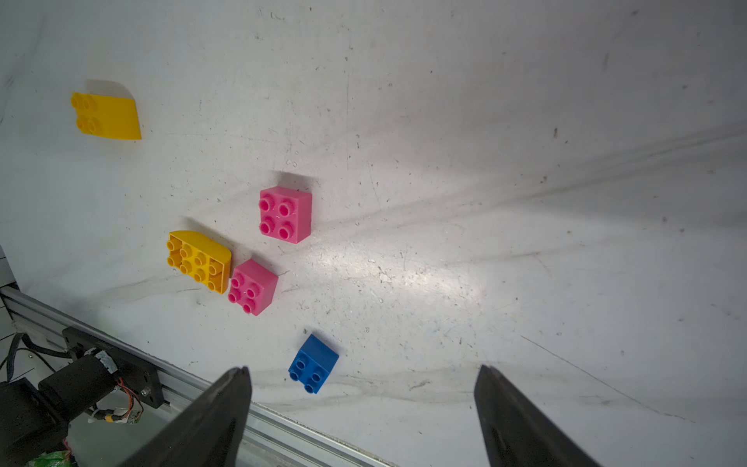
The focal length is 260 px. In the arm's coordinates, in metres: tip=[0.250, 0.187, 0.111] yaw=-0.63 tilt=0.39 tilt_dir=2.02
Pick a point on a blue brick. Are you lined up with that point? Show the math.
Blue brick: at (315, 360)
Going straight down, the gripper lands at: (412, 271)
Error right in the image ≈ -0.074 m
Error up in the image ≈ -0.080 m
Image right, in the arm's axes = (cos(yaw), sin(yaw)) = (cos(-0.63), sin(-0.63)) = (0.808, -0.589)
Image up, in the arm's axes = (-sin(yaw), cos(yaw)) = (0.589, 0.808)
Move = error right * image right + error up * image up = -0.074 * (0.808, -0.589) + (-0.080) * (0.589, 0.808) = (-0.107, -0.021) m
Goal = tip + move = (0.250, 0.187) + (-0.107, -0.021) = (0.143, 0.166) m
Length of the move = sqrt((-0.107)^2 + (-0.021)^2) = 0.109 m
Lined up (within 0.02 m)? 0.109 >= 0.02, so no
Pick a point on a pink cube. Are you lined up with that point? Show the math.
Pink cube: at (284, 205)
Going straight down, the gripper lands at: (412, 271)
Error right in the image ≈ -0.086 m
Error up in the image ≈ 0.043 m
Image right, in the arm's axes = (cos(yaw), sin(yaw)) = (cos(-0.63), sin(-0.63)) = (0.808, -0.589)
Image up, in the arm's axes = (-sin(yaw), cos(yaw)) = (0.589, 0.808)
Move = error right * image right + error up * image up = -0.086 * (0.808, -0.589) + 0.043 * (0.589, 0.808) = (-0.044, 0.085) m
Goal = tip + move = (0.250, 0.187) + (-0.044, 0.085) = (0.206, 0.272) m
Length of the move = sqrt((-0.044)^2 + 0.085^2) = 0.096 m
Lined up (within 0.02 m)? 0.096 >= 0.02, so no
